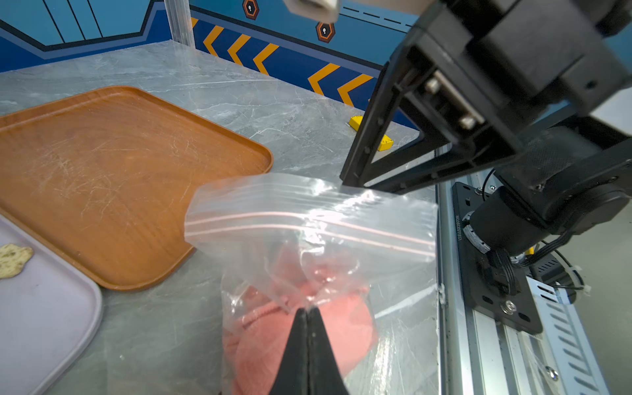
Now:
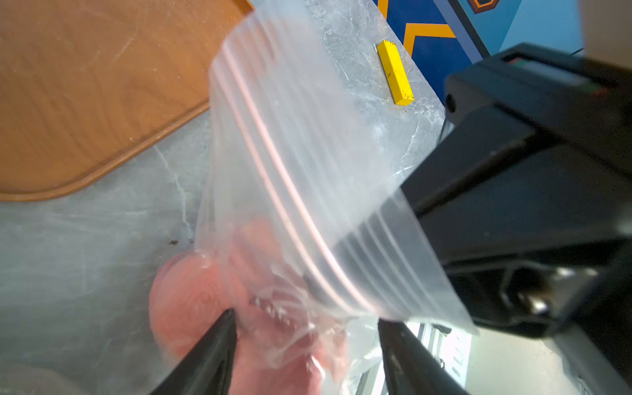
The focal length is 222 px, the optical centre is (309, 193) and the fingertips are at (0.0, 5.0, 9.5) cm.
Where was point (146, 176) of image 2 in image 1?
[205, 259]
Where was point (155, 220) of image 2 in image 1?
[215, 286]
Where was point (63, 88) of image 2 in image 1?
[156, 224]
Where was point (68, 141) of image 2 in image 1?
[161, 251]
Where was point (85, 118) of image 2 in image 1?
[168, 235]
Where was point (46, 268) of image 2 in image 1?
[154, 331]
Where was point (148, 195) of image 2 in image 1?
[208, 270]
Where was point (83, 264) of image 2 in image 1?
[174, 325]
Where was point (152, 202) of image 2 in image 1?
[211, 274]
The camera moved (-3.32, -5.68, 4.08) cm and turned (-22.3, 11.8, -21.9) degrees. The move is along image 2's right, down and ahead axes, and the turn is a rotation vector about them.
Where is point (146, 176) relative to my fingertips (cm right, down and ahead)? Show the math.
Match in image 1: (205, 259)
Lens distortion: small, but non-square pixels can throw off triangulation
Depth ≈ 14.3 cm
Right of the camera = (x - centre x) × depth / focal length = (146 - 309) × 14.3 / 222 = -10.5 cm
Down from the camera = (y - centre y) × depth / focal length = (176 - 193) × 14.3 / 222 = -1.1 cm
From the fingertips = (right, down, depth) - fingertips = (-10.5, -1.1, 14.3) - (0.0, 5.0, 9.5) = (-10.5, -6.1, 4.8) cm
Would closing now pinch that exact spot? no
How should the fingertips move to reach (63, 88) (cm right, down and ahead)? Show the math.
Match in image 1: (156, 224)
Lens distortion: small, but non-square pixels can throw off triangulation
Depth ≈ 12.9 cm
Right of the camera ≈ -14.4 cm
Down from the camera ≈ -5.8 cm
From the fingertips = (right, down, depth) - fingertips = (-14.4, -5.8, 12.9) - (0.0, 5.0, 9.5) = (-14.4, -10.8, 3.4) cm
Would closing now pinch that exact spot? no
